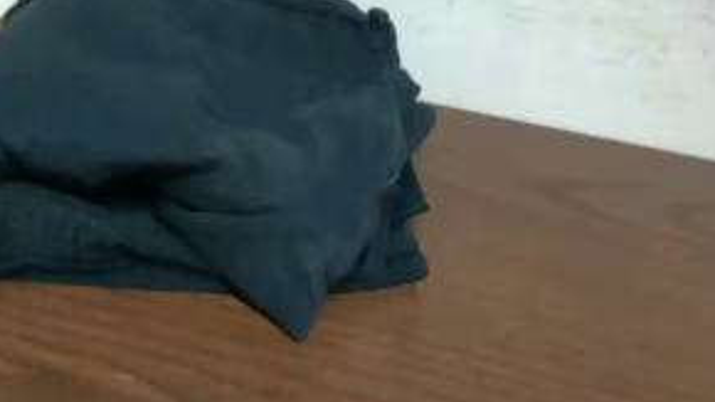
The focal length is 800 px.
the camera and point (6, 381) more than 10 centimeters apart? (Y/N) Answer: Y
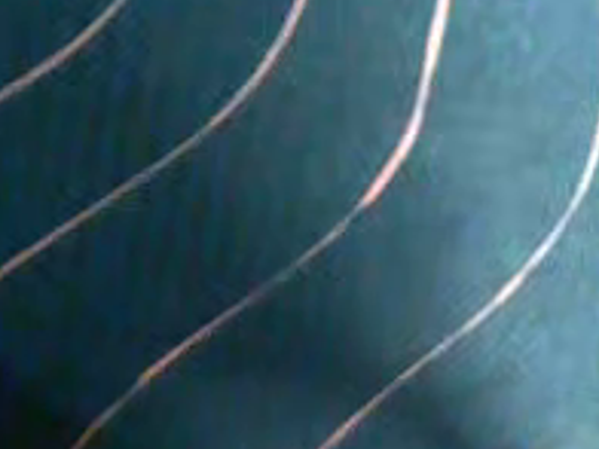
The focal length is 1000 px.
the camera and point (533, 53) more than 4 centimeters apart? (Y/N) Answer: Y
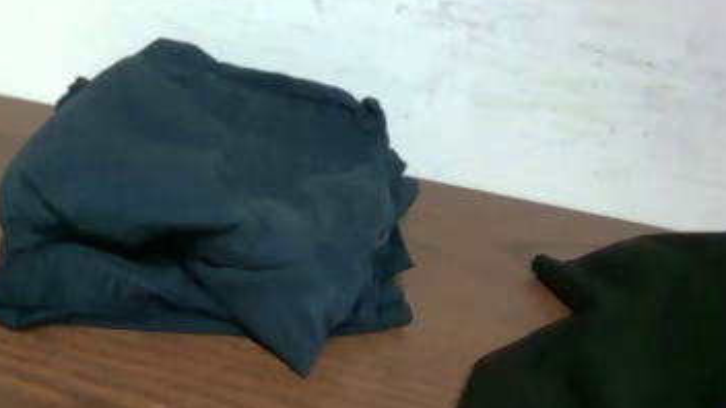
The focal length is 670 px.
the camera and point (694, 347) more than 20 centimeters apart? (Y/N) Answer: Y
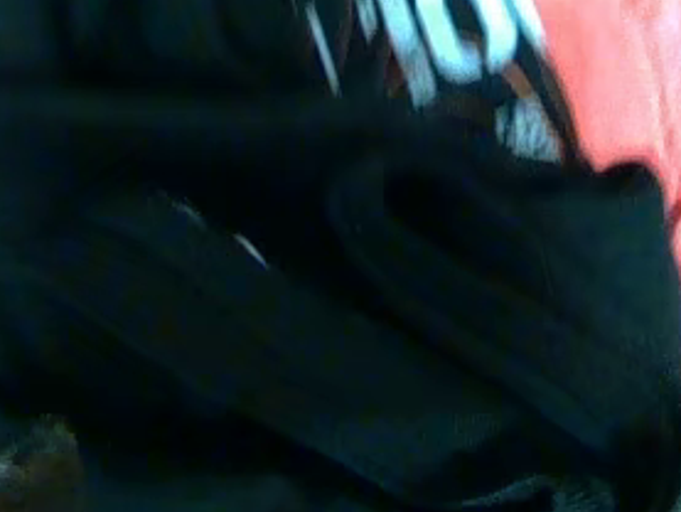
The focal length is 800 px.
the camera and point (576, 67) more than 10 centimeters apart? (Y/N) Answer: Y
